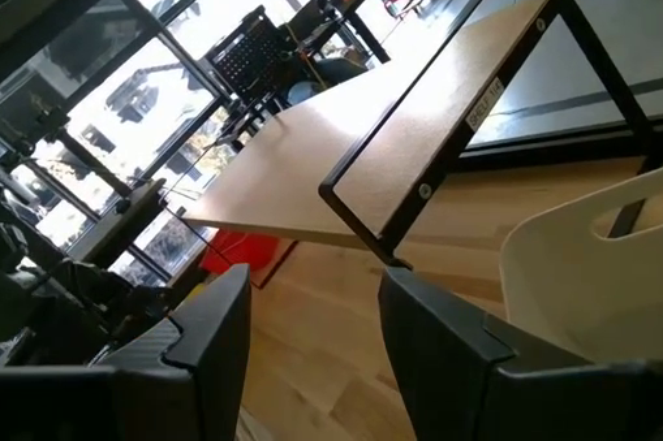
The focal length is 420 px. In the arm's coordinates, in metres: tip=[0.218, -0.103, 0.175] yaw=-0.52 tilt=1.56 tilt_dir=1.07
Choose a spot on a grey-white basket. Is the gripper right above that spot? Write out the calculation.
Grey-white basket: at (597, 259)
Where the gripper would land: below the image
Offset right in the image ≈ 0.085 m
Offset up in the image ≈ 0.101 m
Image right, in the arm's axes = (cos(yaw), sin(yaw)) = (cos(-0.52), sin(-0.52)) = (0.868, -0.497)
Image up, in the arm's axes = (-sin(yaw), cos(yaw)) = (0.497, 0.868)
Move = offset right × image right + offset up × image up = 0.085 × (0.868, -0.497) + 0.101 × (0.497, 0.868) = (0.124, 0.045) m
Goal = tip + move = (0.218, -0.103) + (0.124, 0.045) = (0.342, -0.058) m
Distance to move = √(0.124² + 0.045²) = 0.132 m
Lined up (within 0.02 m)? 0.132 ≥ 0.02, so no
